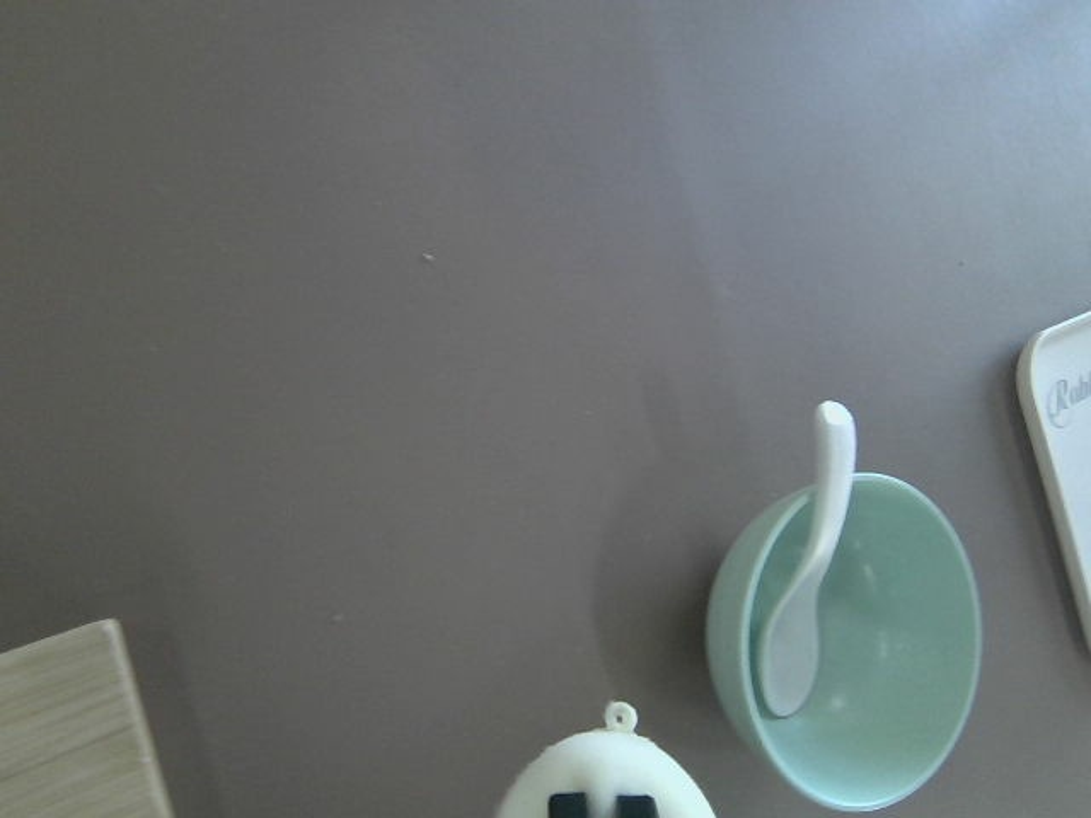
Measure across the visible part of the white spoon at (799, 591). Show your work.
Actual span ≈ 14.2 cm
Endpoints: (776, 714), (835, 402)
Span in pixels = sqrt((835 - 776)^2 + (714 - 402)^2) = 318 px
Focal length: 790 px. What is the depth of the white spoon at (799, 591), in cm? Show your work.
Distance from the camera = focal length * actual span / span in pixels = 790 * 14.2 / 318 = 35.3 cm
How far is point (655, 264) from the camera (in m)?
0.37
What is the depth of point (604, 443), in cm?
34.7
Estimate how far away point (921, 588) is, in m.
0.36
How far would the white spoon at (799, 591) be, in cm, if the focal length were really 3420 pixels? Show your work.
Distance from the camera = focal length * actual span / span in pixels = 3420 * 14.2 / 318 = 152.7 cm
